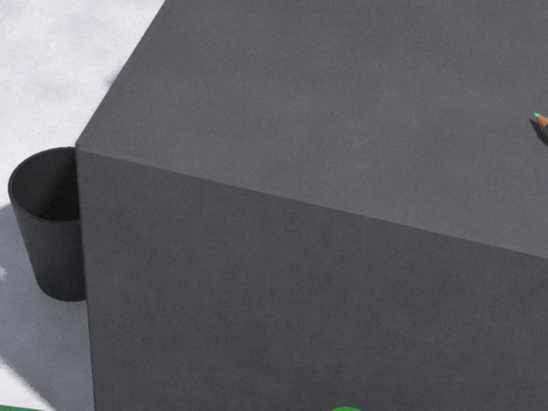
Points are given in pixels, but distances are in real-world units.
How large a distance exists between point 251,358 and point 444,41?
0.741 ft

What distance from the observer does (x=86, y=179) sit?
1.874 feet

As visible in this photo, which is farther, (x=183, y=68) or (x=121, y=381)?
(x=121, y=381)

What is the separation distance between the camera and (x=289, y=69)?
62.2 centimetres

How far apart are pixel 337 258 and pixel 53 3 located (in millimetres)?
695

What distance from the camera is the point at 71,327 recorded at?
2.731 feet

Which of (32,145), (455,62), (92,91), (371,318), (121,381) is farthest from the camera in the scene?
(92,91)

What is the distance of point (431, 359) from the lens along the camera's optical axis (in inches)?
23.45

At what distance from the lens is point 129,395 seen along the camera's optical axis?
2.279ft

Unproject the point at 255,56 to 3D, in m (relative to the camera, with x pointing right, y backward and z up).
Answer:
(-0.011, -0.629, 0.088)

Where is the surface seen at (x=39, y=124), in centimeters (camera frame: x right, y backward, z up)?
(-22.1, -100.6, 7.6)

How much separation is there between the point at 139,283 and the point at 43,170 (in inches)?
9.93

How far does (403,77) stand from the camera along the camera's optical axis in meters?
0.624

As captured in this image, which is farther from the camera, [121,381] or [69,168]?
[69,168]

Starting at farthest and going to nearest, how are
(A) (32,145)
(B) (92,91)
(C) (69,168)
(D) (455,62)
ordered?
1. (B) (92,91)
2. (A) (32,145)
3. (C) (69,168)
4. (D) (455,62)

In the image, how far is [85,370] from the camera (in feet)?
2.637

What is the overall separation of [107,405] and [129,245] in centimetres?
16.0

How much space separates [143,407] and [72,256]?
0.510 feet

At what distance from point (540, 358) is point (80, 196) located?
0.263 metres

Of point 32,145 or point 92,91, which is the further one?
point 92,91

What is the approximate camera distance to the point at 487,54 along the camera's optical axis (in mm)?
648

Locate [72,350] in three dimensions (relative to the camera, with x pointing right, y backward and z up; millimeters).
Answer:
(-154, -816, -111)

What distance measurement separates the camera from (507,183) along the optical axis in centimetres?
56.3
